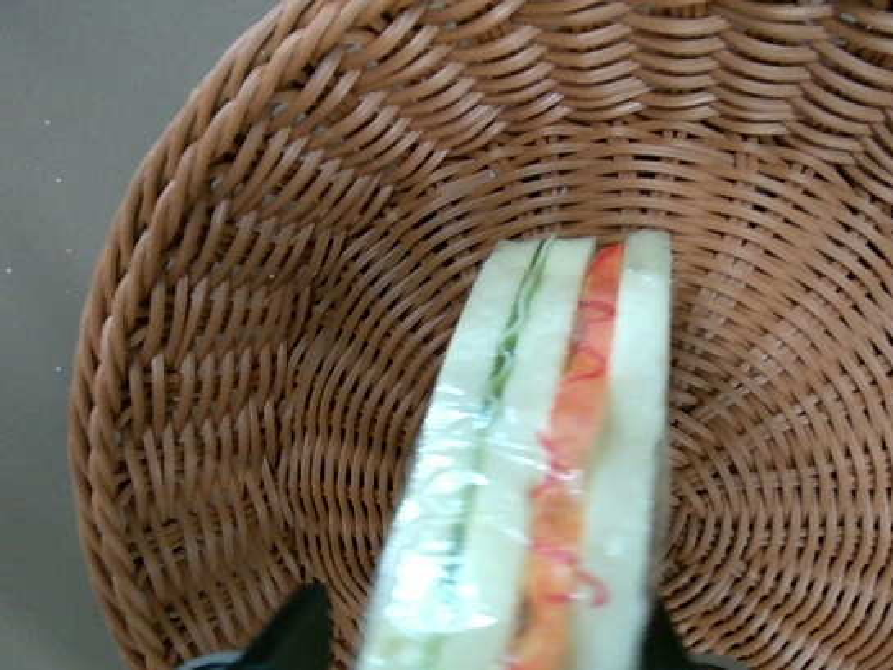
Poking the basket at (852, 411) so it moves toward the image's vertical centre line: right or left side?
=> Right.
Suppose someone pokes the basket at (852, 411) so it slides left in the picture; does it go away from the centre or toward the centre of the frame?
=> Toward the centre.
